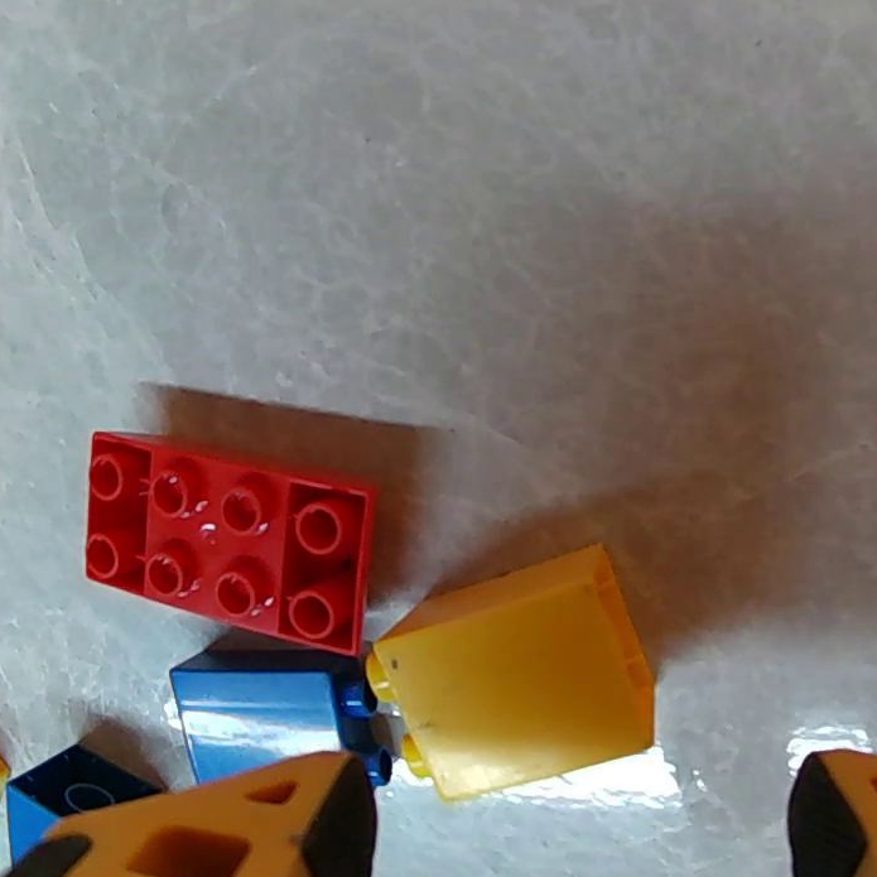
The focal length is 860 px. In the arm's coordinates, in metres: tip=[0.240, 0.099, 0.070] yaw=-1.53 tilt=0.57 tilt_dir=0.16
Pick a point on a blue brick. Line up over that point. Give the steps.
Blue brick: at (263, 721)
Going straight down, the gripper lands at: (592, 673)
Error right in the image ~ -0.066 m
Error up in the image ~ -0.020 m
Image right, in the arm's axes = (cos(yaw), sin(yaw)) = (cos(-1.53), sin(-1.53)) = (0.041, -0.999)
Image up, in the arm's axes = (-sin(yaw), cos(yaw)) = (0.999, 0.041)
Move = error right * image right + error up * image up = -0.066 * (0.041, -0.999) + (-0.020) * (0.999, 0.041) = (-0.023, 0.065) m
Goal = tip + move = (0.240, 0.099) + (-0.023, 0.065) = (0.217, 0.164) m
Length of the move = sqrt((-0.023)**2 + 0.065**2) = 0.069 m
Lined up to begin with (within 0.02 m)? 0.069 >= 0.02, so no
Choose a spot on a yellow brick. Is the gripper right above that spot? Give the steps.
Yellow brick: at (515, 676)
Going straight down, the gripper lands at: (592, 673)
Error right in the image ~ -0.012 m
Error up in the image ~ -0.001 m
Image right, in the arm's axes = (cos(yaw), sin(yaw)) = (cos(-1.53), sin(-1.53)) = (0.041, -0.999)
Image up, in the arm's axes = (-sin(yaw), cos(yaw)) = (0.999, 0.041)
Move = error right * image right + error up * image up = -0.012 * (0.041, -0.999) + (-0.001) * (0.999, 0.041) = (-0.001, 0.012) m
Goal = tip + move = (0.240, 0.099) + (-0.001, 0.012) = (0.239, 0.111) m
Length of the move = sqrt((-0.001)**2 + 0.012**2) = 0.012 m
Lined up (within 0.02 m)? 0.012 < 0.02, so yes
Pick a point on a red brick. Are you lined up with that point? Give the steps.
Red brick: at (231, 553)
Going straight down, the gripper lands at: (592, 673)
Error right in the image ~ -0.068 m
Error up in the image ~ 0.015 m
Image right, in the arm's axes = (cos(yaw), sin(yaw)) = (cos(-1.53), sin(-1.53)) = (0.041, -0.999)
Image up, in the arm's axes = (-sin(yaw), cos(yaw)) = (0.999, 0.041)
Move = error right * image right + error up * image up = -0.068 * (0.041, -0.999) + 0.015 * (0.999, 0.041) = (0.012, 0.069) m
Goal = tip + move = (0.240, 0.099) + (0.012, 0.069) = (0.252, 0.168) m
Length of the move = sqrt(0.012**2 + 0.069**2) = 0.070 m
Lined up (within 0.02 m)? 0.070 >= 0.02, so no
